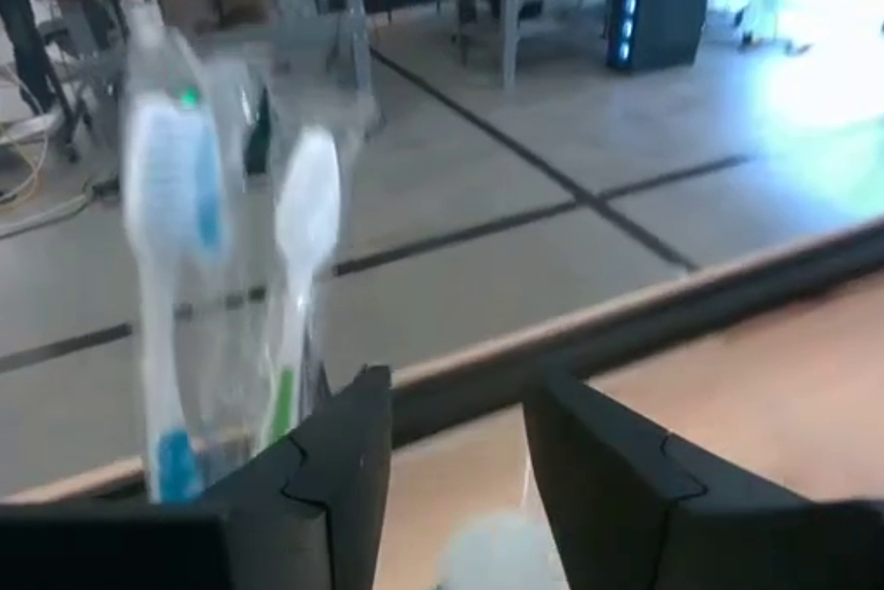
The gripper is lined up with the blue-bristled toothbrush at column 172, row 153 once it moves 5.2 cm to the left and 4.4 cm up.
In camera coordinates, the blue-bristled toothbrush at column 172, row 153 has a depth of 9.8 cm.
